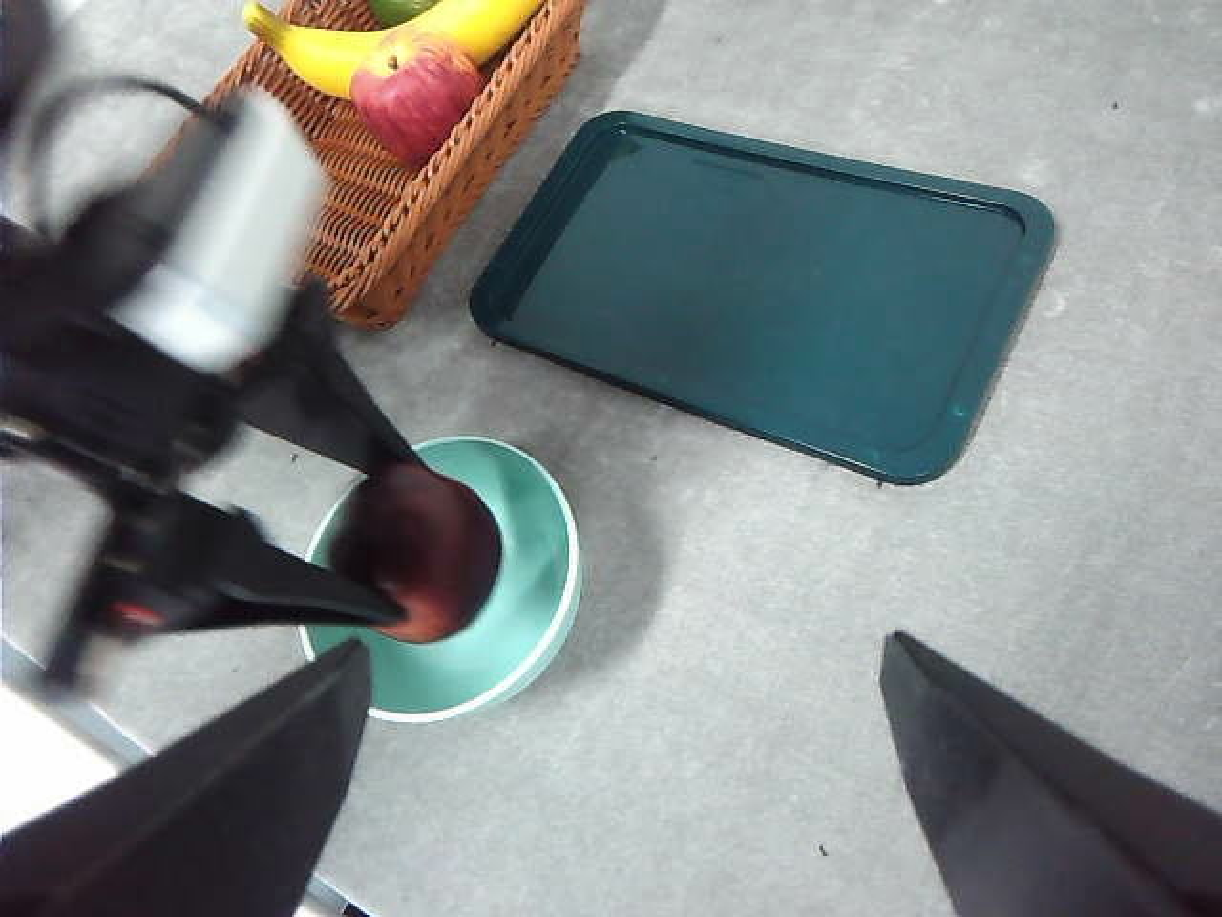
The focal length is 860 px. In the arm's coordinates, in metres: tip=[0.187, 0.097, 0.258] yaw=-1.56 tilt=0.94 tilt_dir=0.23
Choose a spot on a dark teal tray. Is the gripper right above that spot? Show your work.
Dark teal tray: at (764, 285)
Going straight down, the gripper lands at: (803, 855)
Gap right in the picture ≈ 0.006 m (measured parallel to the ground, though from here the point appears left of the landing spot)
Gap up in the picture ≈ 0.259 m
Picture right, in the arm's axes = (cos(yaw), sin(yaw)) = (cos(-1.56), sin(-1.56)) = (0.011, -1.000)
Picture up, in the arm's axes = (-sin(yaw), cos(yaw)) = (1.000, 0.011)
Move = gap right · picture right + gap up · picture up = 0.006 · (0.011, -1.000) + 0.259 · (1.000, 0.011) = (0.259, -0.003) m
New position = tip + move = (0.187, 0.097) + (0.259, -0.003) = (0.446, 0.094) m
Length of the move = √(0.259² + (-0.003)²) = 0.259 m
Lined up (within 0.02 m)? 0.259 ≥ 0.02, so no
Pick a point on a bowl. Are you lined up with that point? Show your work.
Bowl: at (535, 574)
Going straight down, the gripper lands at: (803, 855)
Gap right in the picture ≈ -0.106 m
Gap up in the picture ≈ 0.113 m
Picture right, in the arm's axes = (cos(yaw), sin(yaw)) = (cos(-1.56), sin(-1.56)) = (0.011, -1.000)
Picture up, in the arm's axes = (-sin(yaw), cos(yaw)) = (1.000, 0.011)
Move = gap right · picture right + gap up · picture up = -0.106 · (0.011, -1.000) + 0.113 · (1.000, 0.011) = (0.112, 0.107) m
New position = tip + move = (0.187, 0.097) + (0.112, 0.107) = (0.299, 0.204) m
Length of the move = √(0.112² + 0.107²) = 0.155 m
Lined up (within 0.02 m)? 0.155 ≥ 0.02, so no
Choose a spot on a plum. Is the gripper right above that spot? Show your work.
Plum: at (422, 549)
Going straight down, the gripper lands at: (803, 855)
Gap right in the picture ≈ -0.113 m
Gap up in the picture ≈ 0.088 m
Picture right, in the arm's axes = (cos(yaw), sin(yaw)) = (cos(-1.56), sin(-1.56)) = (0.011, -1.000)
Picture up, in the arm's axes = (-sin(yaw), cos(yaw)) = (1.000, 0.011)
Move = gap right · picture right + gap up · picture up = -0.113 · (0.011, -1.000) + 0.088 · (1.000, 0.011) = (0.087, 0.114) m
New position = tip + move = (0.187, 0.097) + (0.087, 0.114) = (0.274, 0.211) m
Length of the move = √(0.087² + 0.114²) = 0.143 m
Lined up (within 0.02 m)? 0.143 ≥ 0.02, so no
